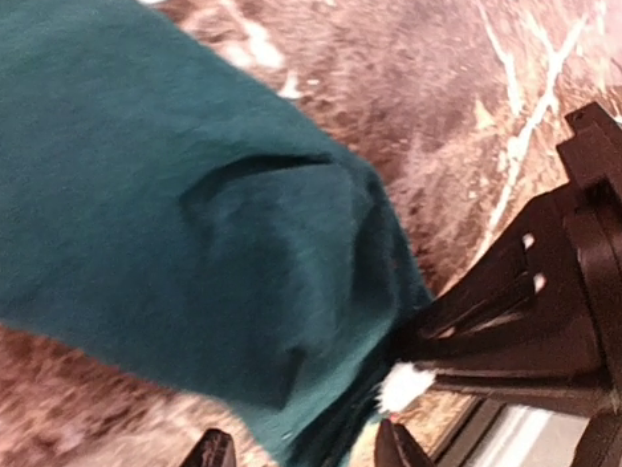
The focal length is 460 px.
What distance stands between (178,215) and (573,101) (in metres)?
0.28

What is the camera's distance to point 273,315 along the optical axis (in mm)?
108

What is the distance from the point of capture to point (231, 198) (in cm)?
10.8

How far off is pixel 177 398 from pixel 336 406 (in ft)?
0.18

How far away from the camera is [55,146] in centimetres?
8.5

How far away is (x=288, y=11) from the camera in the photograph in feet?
0.40

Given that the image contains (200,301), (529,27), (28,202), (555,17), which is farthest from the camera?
(555,17)

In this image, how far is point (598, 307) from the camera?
9.1 cm

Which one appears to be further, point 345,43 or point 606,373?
point 345,43

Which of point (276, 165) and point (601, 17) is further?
point (601, 17)

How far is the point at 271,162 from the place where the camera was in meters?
0.12

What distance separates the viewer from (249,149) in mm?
111

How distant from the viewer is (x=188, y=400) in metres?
0.12

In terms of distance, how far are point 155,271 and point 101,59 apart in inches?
1.98

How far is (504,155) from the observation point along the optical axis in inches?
8.24

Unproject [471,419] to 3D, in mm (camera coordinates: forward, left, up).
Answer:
(228, -89, -103)

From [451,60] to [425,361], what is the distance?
12.0 centimetres

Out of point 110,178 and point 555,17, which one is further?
point 555,17

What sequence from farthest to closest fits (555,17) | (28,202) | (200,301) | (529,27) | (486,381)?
(555,17), (529,27), (486,381), (200,301), (28,202)

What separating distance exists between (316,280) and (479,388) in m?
0.07

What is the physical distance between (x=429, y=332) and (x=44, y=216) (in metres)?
0.12

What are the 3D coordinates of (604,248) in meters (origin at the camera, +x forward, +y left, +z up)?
(0.089, -0.067, -0.004)

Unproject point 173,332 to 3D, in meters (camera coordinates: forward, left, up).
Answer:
(0.106, 0.033, -0.024)
